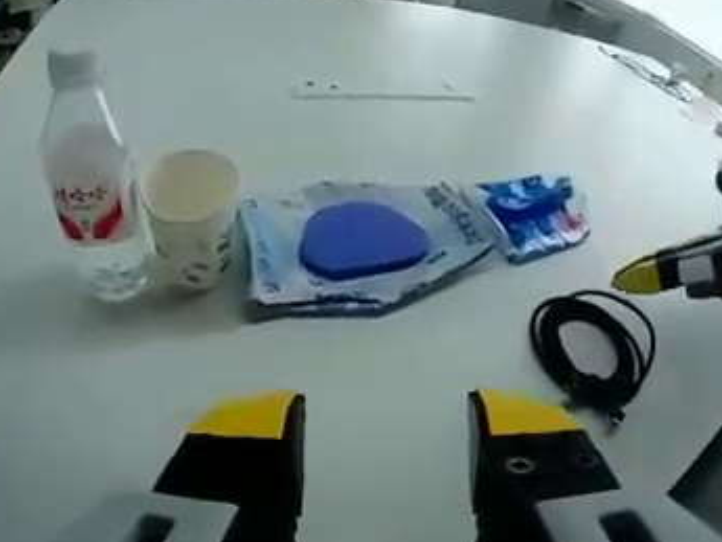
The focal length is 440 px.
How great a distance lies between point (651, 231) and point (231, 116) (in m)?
0.54

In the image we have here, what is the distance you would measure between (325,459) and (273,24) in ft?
2.48

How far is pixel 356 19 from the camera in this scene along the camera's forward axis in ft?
2.72

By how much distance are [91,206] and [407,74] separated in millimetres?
573

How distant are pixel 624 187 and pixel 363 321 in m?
0.47

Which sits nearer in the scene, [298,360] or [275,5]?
[298,360]

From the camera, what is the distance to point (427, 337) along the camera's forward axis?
31.6 centimetres

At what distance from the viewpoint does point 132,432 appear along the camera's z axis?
0.22m

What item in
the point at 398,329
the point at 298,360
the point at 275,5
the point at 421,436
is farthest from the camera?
the point at 275,5

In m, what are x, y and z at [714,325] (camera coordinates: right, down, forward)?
(0.390, 0.079, 0.376)

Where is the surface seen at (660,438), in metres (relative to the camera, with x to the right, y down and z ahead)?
(0.232, 0.145, 0.276)

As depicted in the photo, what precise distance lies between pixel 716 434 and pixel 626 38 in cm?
277.9

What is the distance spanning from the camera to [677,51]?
184.4 cm

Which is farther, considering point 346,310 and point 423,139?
point 423,139

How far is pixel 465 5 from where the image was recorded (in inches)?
80.81

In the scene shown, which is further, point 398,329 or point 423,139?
point 423,139

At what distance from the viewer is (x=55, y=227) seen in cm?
30.6

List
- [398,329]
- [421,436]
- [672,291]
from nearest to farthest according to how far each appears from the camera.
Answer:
[421,436], [398,329], [672,291]

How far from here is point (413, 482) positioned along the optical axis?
0.24 metres

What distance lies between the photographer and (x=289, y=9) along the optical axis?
81.0 centimetres

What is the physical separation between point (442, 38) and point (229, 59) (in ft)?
1.68

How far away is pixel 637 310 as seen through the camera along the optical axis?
0.36 meters

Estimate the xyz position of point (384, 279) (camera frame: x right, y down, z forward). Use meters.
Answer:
(0.018, 0.007, 0.343)
